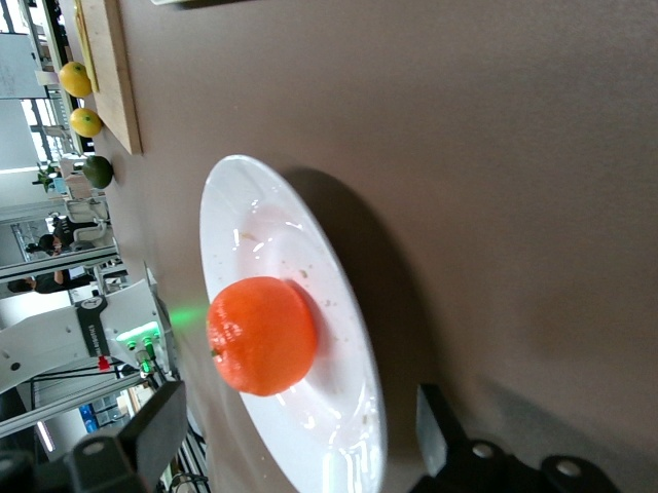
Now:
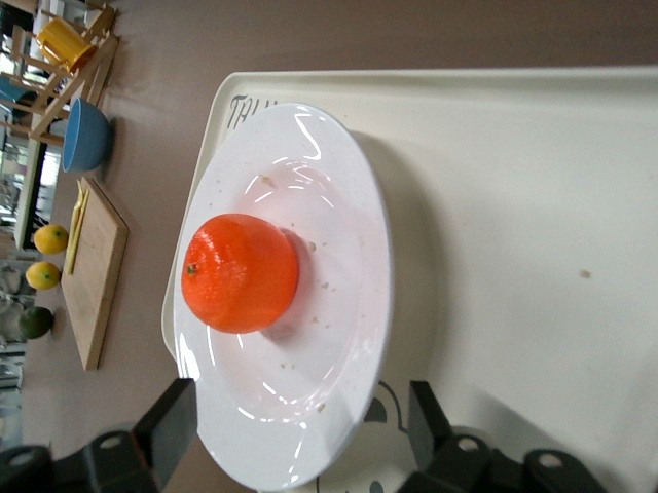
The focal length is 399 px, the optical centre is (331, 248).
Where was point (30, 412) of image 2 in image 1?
[129, 259]
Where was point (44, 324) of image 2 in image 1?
[106, 171]
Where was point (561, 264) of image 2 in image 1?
out of view
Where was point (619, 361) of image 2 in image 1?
out of view
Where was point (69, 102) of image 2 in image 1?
out of view
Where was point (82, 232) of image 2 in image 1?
[89, 36]
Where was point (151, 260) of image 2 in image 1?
out of view
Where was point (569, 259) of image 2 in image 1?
out of view
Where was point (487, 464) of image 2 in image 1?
on the gripper
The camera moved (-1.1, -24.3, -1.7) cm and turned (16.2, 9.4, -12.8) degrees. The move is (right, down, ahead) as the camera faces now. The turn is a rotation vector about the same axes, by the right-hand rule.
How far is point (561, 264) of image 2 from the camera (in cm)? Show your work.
Same point in image 1: out of view, so can't triangulate
Depth by eye ≈ 13.8 cm
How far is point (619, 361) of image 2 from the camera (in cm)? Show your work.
Same point in image 1: out of view, so can't triangulate
Depth by eye ≈ 12.3 cm
